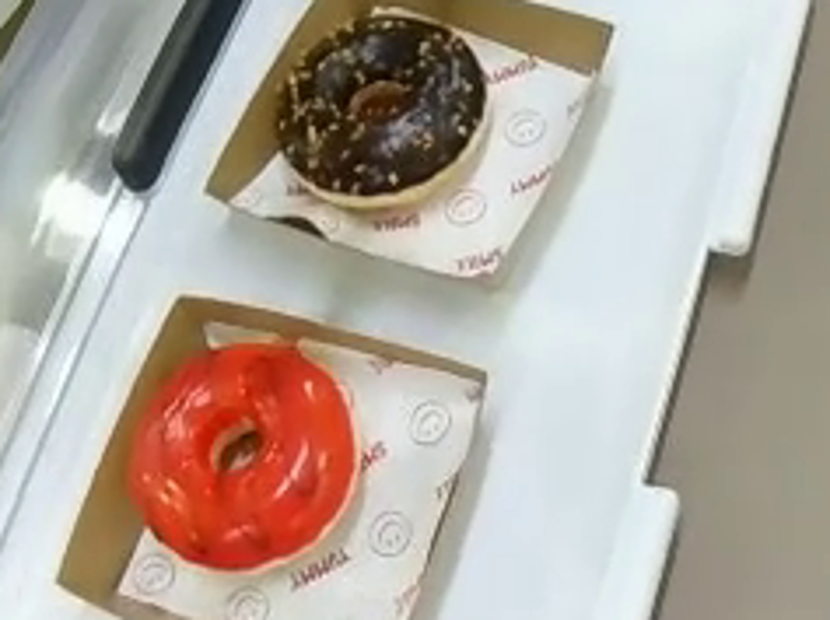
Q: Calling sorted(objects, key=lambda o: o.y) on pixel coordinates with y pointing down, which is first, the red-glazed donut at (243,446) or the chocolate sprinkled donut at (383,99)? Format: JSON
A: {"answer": "the chocolate sprinkled donut"}
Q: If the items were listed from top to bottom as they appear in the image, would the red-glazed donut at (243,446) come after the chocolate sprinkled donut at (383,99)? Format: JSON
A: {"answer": "yes"}
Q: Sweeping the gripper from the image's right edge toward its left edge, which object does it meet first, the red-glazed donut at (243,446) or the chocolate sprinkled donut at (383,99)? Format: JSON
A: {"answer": "the chocolate sprinkled donut"}
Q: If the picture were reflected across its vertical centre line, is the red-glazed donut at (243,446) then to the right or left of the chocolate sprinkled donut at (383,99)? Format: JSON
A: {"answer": "right"}
